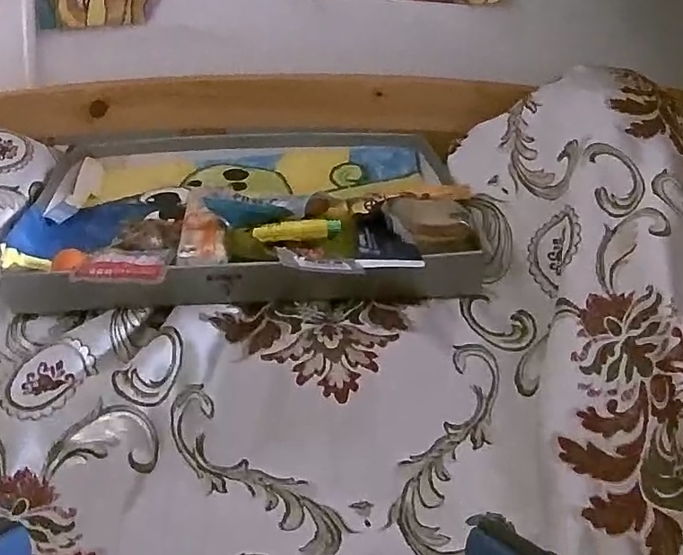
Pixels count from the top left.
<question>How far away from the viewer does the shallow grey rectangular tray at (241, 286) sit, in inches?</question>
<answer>18.0 inches</answer>
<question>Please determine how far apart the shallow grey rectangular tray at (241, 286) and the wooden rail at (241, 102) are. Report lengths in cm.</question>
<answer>26.9 centimetres</answer>
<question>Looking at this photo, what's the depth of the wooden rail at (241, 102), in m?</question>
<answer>0.653 metres</answer>
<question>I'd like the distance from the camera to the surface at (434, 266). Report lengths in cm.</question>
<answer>46.1 centimetres</answer>
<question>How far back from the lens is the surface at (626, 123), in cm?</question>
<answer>49.2 centimetres</answer>
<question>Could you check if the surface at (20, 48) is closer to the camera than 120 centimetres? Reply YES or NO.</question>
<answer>YES</answer>
